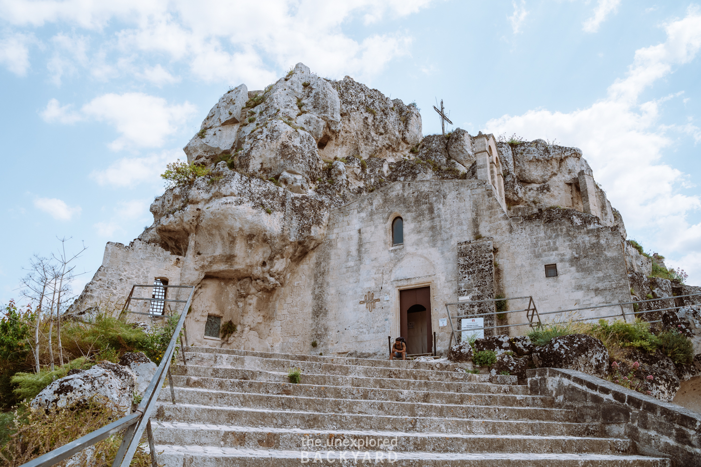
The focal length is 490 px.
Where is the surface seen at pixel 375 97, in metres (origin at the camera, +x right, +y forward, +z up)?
(1.18, 22.48, 6.26)

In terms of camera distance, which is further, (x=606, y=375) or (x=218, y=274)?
(x=218, y=274)

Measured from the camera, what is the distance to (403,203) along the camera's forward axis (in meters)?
14.8

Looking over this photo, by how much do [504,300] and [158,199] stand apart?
12361mm

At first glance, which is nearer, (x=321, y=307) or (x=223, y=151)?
(x=321, y=307)

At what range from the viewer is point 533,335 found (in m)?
8.83

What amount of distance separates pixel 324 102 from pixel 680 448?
16.5 meters

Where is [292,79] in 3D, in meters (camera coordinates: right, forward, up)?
(-2.41, 20.17, 6.37)

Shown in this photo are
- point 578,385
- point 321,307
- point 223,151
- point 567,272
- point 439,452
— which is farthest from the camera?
point 223,151

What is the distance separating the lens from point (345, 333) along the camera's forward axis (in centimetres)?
1430

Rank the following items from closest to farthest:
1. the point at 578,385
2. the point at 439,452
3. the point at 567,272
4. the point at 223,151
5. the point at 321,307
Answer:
the point at 439,452, the point at 578,385, the point at 567,272, the point at 321,307, the point at 223,151

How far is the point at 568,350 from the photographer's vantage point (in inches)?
297

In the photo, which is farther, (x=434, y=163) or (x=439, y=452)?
(x=434, y=163)

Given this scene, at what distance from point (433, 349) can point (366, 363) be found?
4304mm

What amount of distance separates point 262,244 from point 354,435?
10.6 m

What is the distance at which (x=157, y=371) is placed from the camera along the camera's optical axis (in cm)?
359

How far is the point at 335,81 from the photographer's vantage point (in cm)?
2128

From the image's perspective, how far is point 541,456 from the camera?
500 centimetres

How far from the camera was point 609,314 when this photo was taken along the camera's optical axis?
36.9ft

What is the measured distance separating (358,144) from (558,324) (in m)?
13.3

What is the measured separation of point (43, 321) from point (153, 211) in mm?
10041

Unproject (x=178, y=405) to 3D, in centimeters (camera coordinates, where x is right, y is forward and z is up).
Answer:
(-179, 508, -180)

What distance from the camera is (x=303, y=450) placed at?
4.59 meters
